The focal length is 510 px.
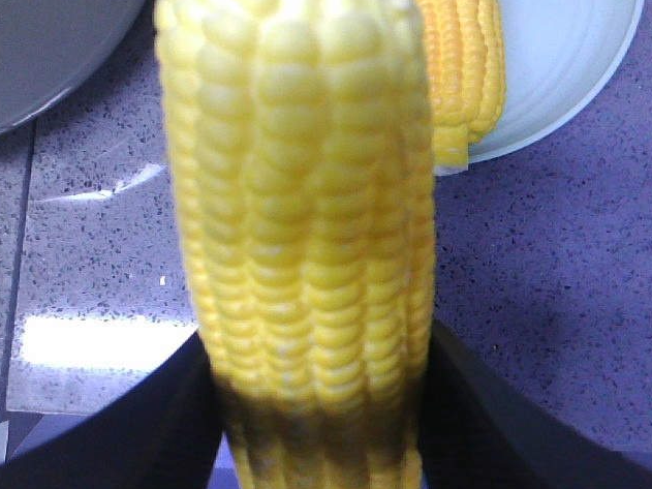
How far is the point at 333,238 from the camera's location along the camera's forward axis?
0.076 m

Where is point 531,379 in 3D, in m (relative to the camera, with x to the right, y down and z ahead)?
(0.095, 0.063, 0.240)

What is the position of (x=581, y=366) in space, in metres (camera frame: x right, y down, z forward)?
(0.118, 0.056, 0.240)

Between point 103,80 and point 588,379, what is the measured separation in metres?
0.271

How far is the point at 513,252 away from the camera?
24.3 cm

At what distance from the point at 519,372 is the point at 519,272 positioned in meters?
0.046

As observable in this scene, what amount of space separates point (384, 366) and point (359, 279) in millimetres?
19

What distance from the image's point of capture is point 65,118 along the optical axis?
0.813 feet

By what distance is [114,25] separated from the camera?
9.16 inches

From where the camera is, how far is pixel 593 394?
23.9cm

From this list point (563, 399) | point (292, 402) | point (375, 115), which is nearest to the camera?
point (375, 115)

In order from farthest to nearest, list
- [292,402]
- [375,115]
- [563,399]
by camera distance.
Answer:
[563,399], [292,402], [375,115]

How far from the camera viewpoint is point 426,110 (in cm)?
7.6

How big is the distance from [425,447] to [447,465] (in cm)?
1.4

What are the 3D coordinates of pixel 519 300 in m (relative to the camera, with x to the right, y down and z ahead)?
(0.091, 0.026, 0.242)

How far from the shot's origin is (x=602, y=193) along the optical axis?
0.244 m

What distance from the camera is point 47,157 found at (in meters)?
0.247

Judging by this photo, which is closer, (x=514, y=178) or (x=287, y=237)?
(x=287, y=237)

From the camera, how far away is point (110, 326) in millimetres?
241

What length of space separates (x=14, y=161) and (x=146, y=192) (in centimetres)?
6.6

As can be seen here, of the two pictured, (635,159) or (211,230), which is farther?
(635,159)

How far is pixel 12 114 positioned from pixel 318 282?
0.682 ft

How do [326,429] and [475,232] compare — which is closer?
[326,429]
